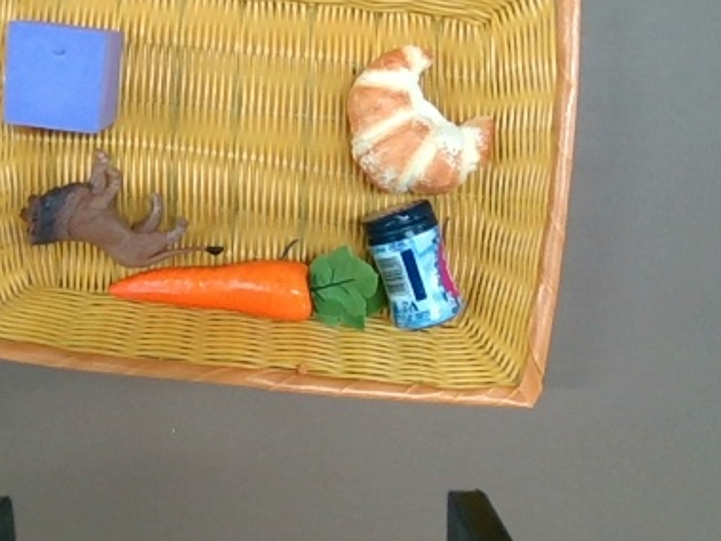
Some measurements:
TCP lateral offset to the croissant at x=414, y=124 (cm) ... right by 9.7
TCP aim correction toward the yellow woven tray at x=528, y=158 (cm) ... right by 17.1, then up by 7.4
fingertip-to-smooth purple cube at x=65, y=78 displacement (cm) ... left by 11.9, then up by 12.2, then forward by 29.9
depth at the yellow woven tray at x=528, y=158 (cm) ... 47.1
finger alignment to the small can at x=414, y=266 (cm) ... right by 9.8, then up by 0.4
the small can at x=414, y=266 axial distance ahead of gripper (cm) ... 31.3
jaw tips to the carrot at x=222, y=289 forward along the gripper's pointing direction (cm) ... 33.4
